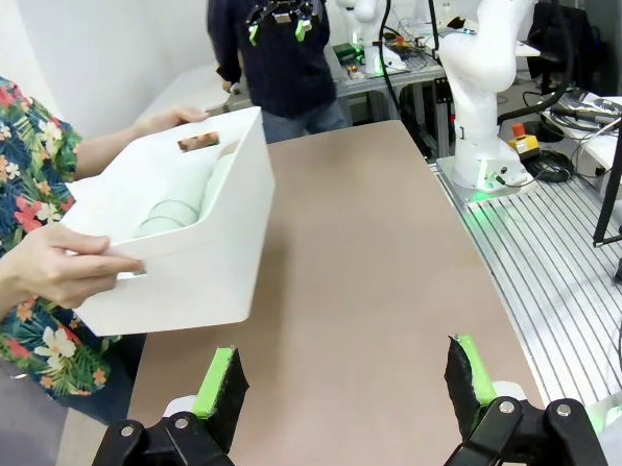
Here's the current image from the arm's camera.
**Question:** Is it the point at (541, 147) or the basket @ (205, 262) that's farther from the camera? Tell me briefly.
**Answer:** The point at (541, 147) sits farther back.

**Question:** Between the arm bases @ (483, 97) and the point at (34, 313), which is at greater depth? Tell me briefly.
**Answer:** The arm bases @ (483, 97), it's more distant.

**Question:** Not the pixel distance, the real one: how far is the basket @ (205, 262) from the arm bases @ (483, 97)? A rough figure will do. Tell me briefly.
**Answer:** Best guess: 0.80 m.

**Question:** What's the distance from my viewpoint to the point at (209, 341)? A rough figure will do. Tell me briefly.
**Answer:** The depth is 0.60 m.

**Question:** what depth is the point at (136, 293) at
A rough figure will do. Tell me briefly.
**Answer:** Maybe 0.39 m.

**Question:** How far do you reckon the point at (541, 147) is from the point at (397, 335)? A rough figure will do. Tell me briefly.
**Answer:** They're about 0.92 m apart.

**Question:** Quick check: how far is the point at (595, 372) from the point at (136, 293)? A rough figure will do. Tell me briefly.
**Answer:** It comes to 0.73 m.

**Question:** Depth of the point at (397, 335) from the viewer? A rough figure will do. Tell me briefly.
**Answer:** Estimated at 0.53 m.

